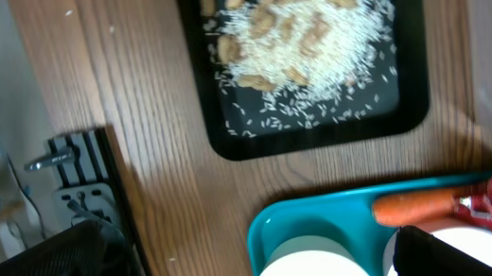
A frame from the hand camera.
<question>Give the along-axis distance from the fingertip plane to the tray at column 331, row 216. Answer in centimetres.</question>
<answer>17.6cm</answer>
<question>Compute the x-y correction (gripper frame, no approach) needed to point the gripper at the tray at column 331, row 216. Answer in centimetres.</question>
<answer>8.5cm to the right, then 15.0cm down</answer>
